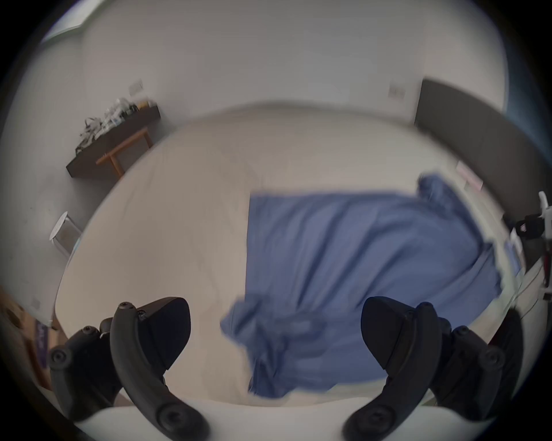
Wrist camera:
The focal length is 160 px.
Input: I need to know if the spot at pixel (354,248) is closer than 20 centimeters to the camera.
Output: no
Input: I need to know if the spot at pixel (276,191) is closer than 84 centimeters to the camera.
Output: yes
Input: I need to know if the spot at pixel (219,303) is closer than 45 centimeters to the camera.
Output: yes
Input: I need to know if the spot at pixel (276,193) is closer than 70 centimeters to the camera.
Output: yes
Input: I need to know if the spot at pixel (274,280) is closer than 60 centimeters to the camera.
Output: yes
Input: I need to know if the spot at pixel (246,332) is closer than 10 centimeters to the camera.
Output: no
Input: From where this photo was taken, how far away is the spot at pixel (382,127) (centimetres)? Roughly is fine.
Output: 79 centimeters
